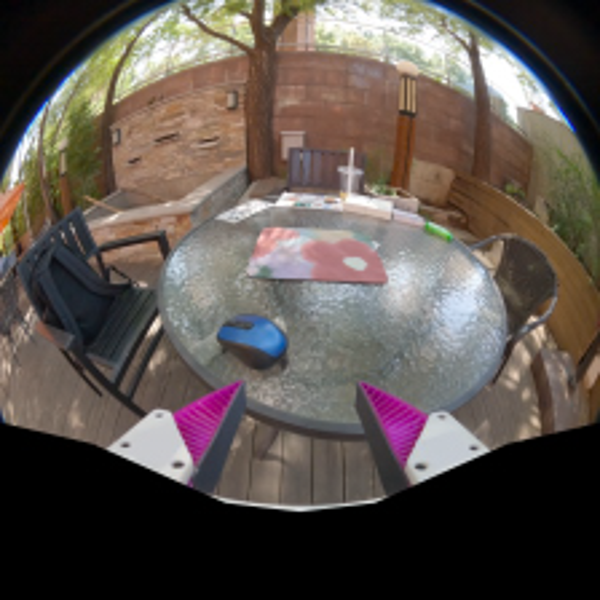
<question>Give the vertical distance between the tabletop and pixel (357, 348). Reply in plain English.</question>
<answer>Its height is 0.0cm.</answer>
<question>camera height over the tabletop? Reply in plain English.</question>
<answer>The camera is at 23.9cm.</answer>
